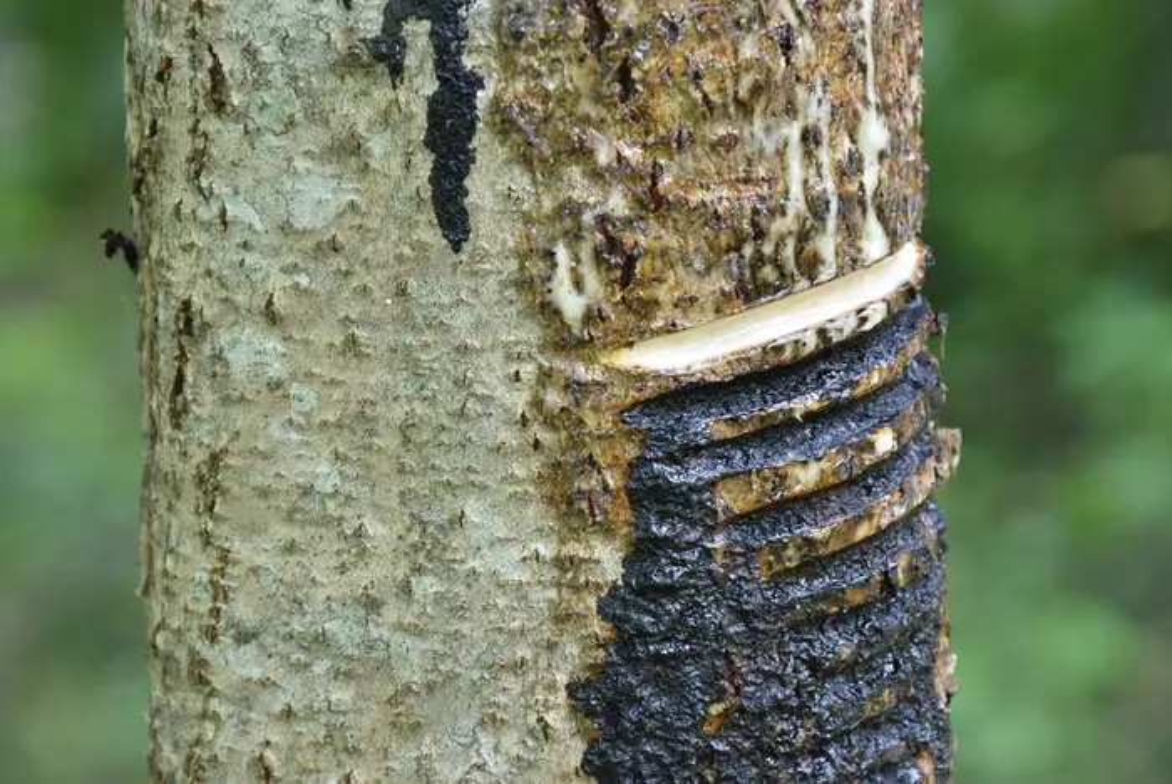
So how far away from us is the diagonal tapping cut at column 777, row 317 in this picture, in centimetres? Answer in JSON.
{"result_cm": 39.6}

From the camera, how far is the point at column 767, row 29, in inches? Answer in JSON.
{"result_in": 15.1}

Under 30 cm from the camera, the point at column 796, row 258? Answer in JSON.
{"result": false}

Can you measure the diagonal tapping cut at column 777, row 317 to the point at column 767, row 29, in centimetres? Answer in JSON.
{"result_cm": 5.5}

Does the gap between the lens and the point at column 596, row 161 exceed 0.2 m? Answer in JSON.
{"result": true}

